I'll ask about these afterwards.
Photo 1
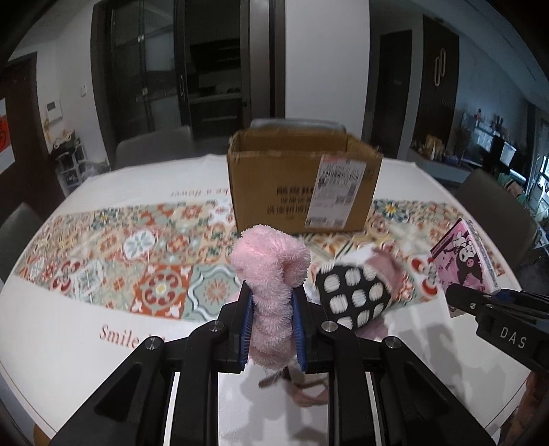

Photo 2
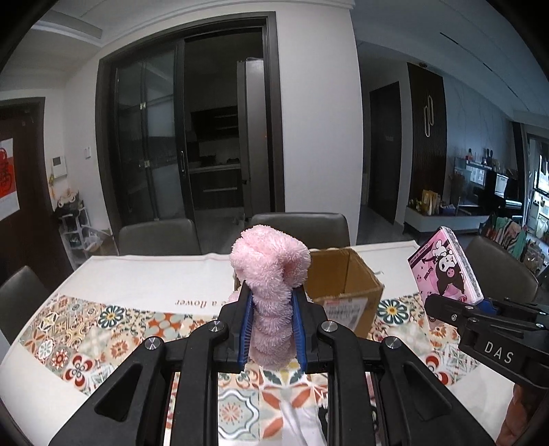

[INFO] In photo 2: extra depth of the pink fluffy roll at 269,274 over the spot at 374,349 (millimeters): 38
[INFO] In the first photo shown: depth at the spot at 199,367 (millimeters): 51
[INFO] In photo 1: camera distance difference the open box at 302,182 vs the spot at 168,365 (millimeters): 243
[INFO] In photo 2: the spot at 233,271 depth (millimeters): 631
